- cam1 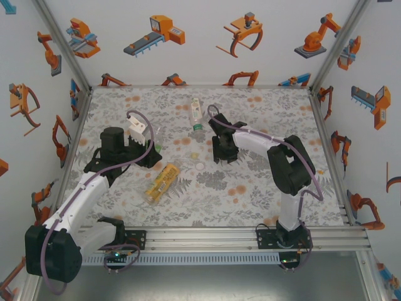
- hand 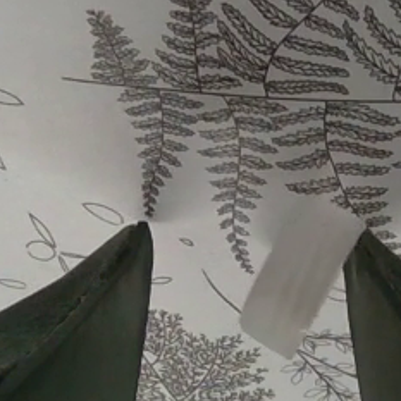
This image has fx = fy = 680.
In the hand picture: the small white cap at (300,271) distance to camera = 15.0 centimeters
